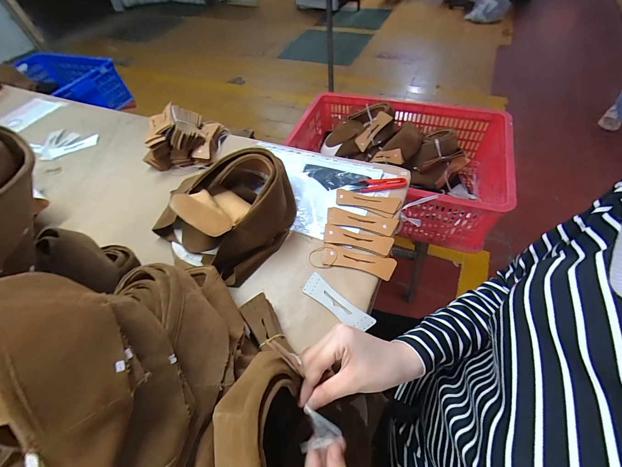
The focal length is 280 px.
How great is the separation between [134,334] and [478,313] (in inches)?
15.44

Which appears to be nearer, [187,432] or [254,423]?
[254,423]

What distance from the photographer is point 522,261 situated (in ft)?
1.19

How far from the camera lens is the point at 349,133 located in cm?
98.7

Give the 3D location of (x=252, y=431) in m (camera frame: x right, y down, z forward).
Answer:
(-0.048, 0.164, 0.232)

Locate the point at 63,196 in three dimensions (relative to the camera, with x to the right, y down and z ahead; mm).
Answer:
(-564, -83, 639)

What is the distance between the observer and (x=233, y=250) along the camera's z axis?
1.591 feet

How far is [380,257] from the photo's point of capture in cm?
49.1

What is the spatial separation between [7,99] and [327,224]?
4.079ft

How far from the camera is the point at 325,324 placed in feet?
1.42

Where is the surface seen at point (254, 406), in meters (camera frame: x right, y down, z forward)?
(-0.048, 0.148, 0.241)

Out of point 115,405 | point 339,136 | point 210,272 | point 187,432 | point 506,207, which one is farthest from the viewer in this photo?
point 339,136

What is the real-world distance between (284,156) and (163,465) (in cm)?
58.4

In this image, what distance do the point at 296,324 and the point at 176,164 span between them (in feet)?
1.60

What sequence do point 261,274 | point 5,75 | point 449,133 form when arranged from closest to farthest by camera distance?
point 261,274, point 449,133, point 5,75

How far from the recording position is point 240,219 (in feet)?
1.53

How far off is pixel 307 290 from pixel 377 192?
10.05 inches

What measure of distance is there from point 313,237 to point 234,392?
0.31 meters

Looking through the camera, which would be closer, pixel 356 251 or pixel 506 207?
pixel 356 251

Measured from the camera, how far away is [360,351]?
11.51 inches

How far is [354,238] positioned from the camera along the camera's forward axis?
51.8 centimetres

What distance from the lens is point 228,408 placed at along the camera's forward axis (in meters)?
0.25

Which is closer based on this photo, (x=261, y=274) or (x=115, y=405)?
(x=115, y=405)
